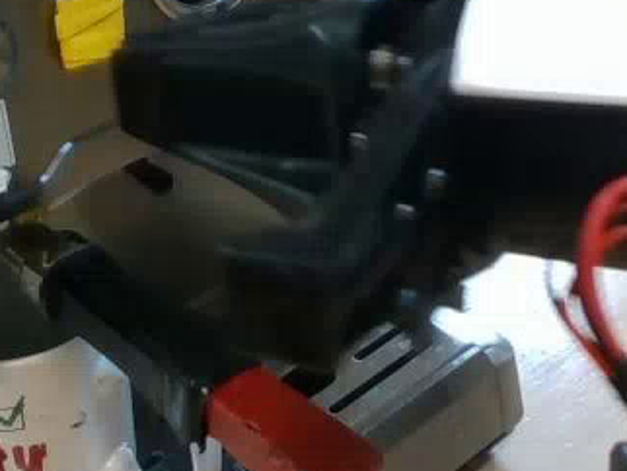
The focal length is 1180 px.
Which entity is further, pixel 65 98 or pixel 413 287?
pixel 65 98

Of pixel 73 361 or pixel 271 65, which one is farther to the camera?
pixel 73 361

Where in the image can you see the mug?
(0, 405)

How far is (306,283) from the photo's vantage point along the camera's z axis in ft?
0.71

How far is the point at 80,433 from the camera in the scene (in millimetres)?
411

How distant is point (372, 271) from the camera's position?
0.22 metres

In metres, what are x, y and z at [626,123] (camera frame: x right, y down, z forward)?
(0.059, -0.021, 0.229)

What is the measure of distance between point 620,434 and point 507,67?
37.1 centimetres

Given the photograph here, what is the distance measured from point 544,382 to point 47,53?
0.37 meters

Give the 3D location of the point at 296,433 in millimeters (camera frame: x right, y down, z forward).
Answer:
(-4, 50, 295)

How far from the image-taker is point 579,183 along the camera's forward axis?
24.1 centimetres

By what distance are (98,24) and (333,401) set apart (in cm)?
24.1

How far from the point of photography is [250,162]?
283mm

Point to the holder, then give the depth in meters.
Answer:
(127, 322), 0.323 meters

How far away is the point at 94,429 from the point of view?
416mm

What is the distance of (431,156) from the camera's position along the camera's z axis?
0.24m

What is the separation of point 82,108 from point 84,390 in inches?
4.87

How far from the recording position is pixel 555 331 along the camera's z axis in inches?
24.93

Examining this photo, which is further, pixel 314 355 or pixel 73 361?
pixel 73 361

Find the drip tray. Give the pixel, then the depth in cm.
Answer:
(421, 378), 51.4 cm
